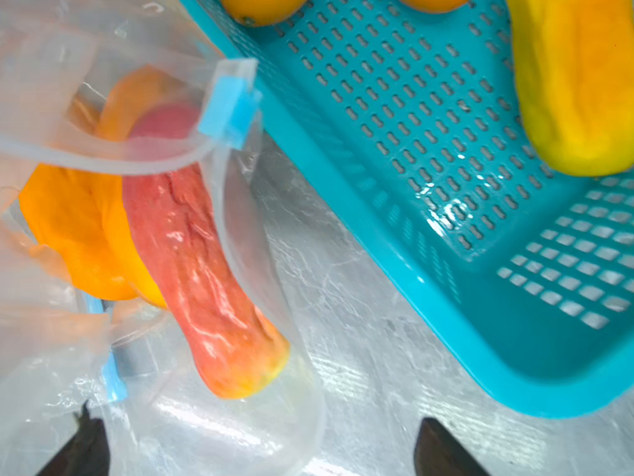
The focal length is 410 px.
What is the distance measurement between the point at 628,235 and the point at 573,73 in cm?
7.9

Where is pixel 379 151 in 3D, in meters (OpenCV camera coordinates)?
(0.039, -0.055, 0.280)

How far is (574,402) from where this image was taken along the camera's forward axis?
175 millimetres

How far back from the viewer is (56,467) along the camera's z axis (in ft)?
0.248

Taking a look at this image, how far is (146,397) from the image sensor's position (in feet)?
0.962

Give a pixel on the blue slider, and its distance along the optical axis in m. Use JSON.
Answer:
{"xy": [231, 109], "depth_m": 0.092}

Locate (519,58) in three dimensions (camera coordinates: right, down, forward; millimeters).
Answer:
(115, -98, 251)

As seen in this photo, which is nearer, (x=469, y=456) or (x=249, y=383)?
(x=469, y=456)

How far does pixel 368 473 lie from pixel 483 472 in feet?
0.744

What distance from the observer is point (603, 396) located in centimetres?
17.4

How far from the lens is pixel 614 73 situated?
8.80 inches

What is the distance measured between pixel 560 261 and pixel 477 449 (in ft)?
0.409

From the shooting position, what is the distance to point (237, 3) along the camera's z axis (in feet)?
0.751

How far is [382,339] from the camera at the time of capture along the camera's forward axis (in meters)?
0.284

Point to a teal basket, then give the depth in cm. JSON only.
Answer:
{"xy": [514, 374], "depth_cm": 17.5}

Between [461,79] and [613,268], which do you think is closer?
[613,268]

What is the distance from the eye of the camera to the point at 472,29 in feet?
0.904

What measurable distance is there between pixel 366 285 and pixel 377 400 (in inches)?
2.75

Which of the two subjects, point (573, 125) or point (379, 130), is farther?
point (379, 130)

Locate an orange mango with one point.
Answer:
(67, 233)

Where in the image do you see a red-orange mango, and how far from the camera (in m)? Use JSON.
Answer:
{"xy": [194, 279], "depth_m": 0.161}
